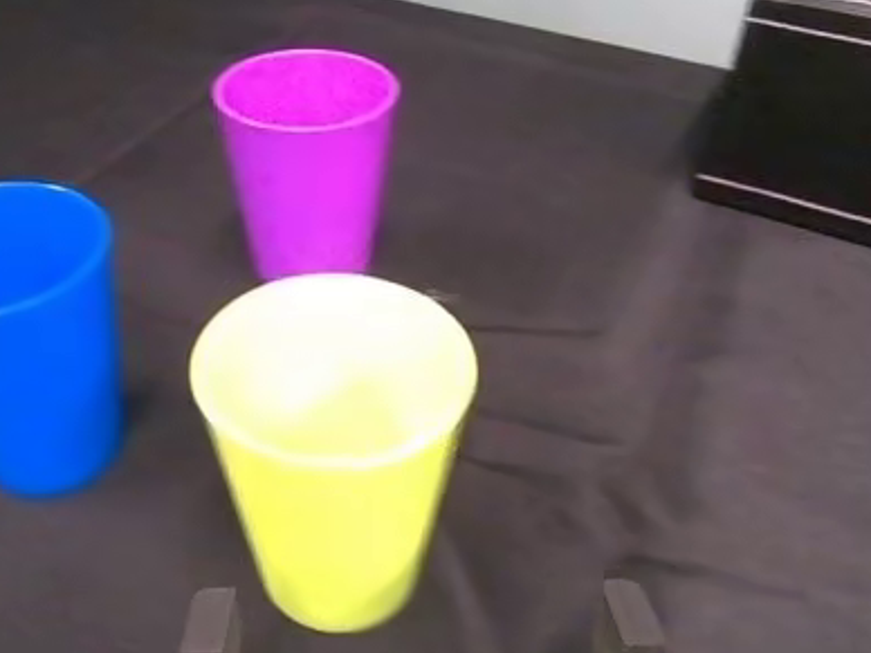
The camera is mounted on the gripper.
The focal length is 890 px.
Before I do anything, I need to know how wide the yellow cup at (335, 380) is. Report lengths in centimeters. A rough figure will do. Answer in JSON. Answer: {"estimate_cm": 6}
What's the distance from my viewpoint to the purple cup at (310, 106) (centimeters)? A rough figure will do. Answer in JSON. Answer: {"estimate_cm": 35}
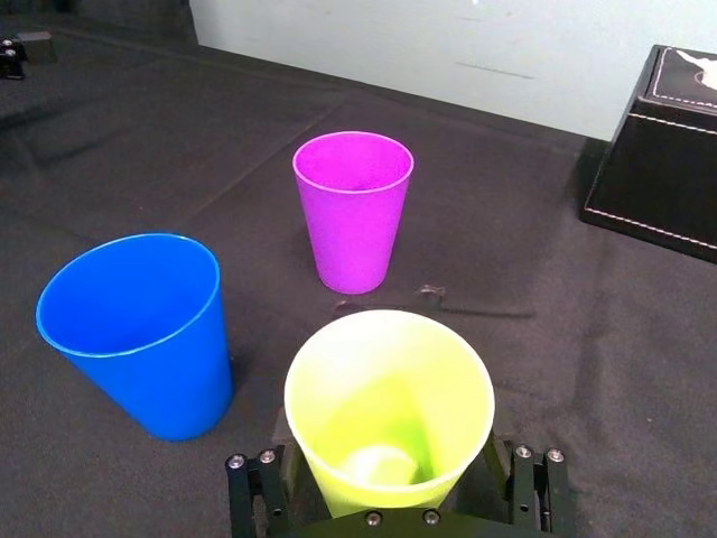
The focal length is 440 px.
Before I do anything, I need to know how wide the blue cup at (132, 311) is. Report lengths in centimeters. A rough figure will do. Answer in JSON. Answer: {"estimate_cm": 9}
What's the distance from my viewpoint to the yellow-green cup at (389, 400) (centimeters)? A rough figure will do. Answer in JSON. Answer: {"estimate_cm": 18}
